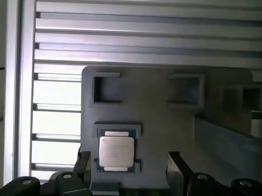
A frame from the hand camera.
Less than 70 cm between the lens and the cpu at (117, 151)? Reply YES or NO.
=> YES.
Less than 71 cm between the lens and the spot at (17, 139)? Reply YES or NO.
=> YES.
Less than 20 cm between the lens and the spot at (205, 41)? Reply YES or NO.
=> NO.
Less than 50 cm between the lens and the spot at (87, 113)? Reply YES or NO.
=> YES.
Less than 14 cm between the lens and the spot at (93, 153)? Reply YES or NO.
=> NO.
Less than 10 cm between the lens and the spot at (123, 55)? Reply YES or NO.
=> NO.
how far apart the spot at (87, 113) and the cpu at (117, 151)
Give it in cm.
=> 5.9
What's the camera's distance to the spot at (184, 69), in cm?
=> 29.2
